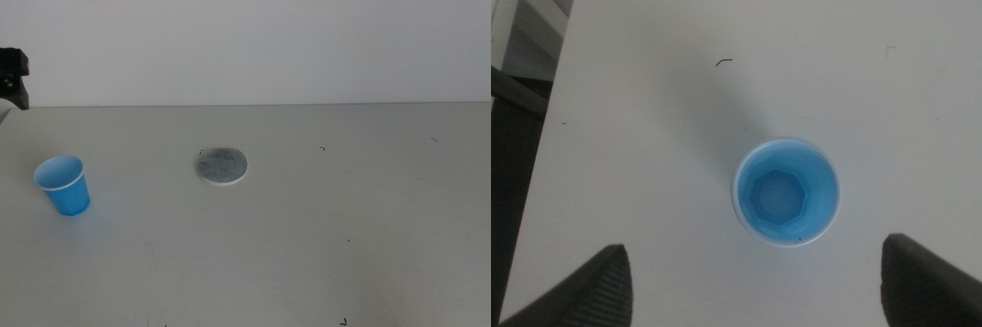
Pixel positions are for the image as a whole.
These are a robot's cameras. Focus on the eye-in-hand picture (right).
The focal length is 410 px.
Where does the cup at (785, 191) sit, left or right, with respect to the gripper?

right

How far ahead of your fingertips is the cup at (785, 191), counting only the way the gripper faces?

0.216 meters

